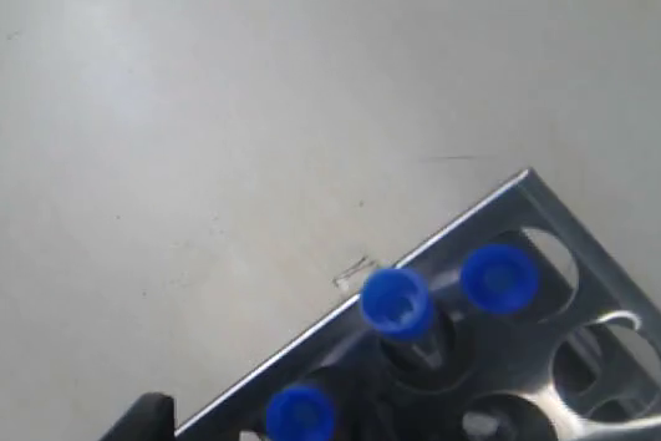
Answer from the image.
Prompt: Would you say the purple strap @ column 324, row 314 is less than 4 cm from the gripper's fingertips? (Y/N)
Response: I'd need a view that shows the purple strap, and this one doesn't.

